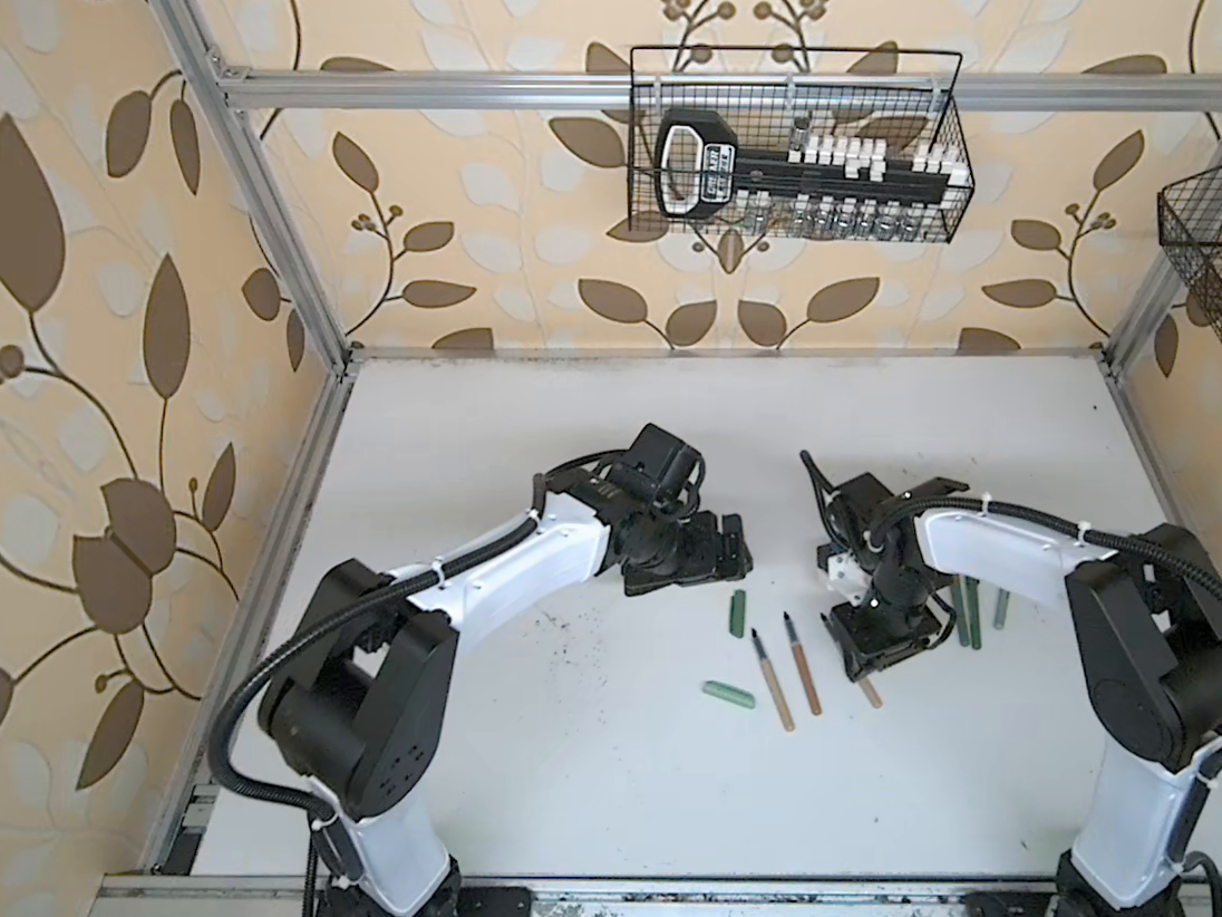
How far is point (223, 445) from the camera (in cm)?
101.1
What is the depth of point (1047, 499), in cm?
106.4
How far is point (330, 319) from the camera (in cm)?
123.9
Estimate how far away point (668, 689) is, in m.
0.90
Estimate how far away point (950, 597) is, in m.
0.97
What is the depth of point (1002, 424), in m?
1.16
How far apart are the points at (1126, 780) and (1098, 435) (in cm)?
68.5
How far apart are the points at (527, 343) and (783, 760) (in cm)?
72.2
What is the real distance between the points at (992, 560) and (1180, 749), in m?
0.17
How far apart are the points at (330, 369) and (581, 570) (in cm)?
83.4
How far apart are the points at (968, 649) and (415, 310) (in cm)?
89.1
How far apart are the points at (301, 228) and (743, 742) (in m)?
0.88
